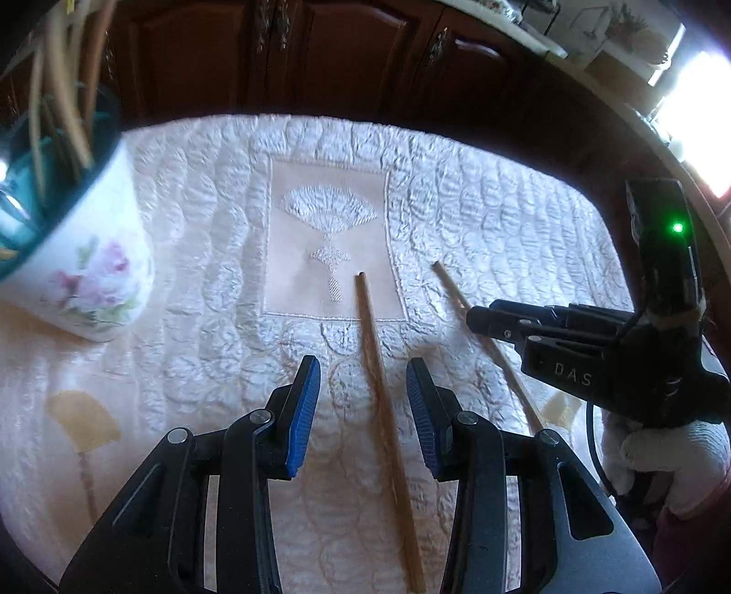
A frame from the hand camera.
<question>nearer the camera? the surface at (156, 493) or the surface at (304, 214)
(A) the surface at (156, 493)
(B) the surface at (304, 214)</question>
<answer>A</answer>
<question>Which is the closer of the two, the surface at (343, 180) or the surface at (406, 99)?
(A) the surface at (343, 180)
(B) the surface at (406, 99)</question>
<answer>A</answer>
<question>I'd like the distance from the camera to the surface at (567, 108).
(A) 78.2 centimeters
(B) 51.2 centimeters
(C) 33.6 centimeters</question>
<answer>B</answer>
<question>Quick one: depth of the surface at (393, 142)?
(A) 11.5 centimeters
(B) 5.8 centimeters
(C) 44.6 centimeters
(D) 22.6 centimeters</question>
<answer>D</answer>
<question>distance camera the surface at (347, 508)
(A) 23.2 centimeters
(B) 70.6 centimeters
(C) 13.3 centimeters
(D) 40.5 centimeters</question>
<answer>C</answer>
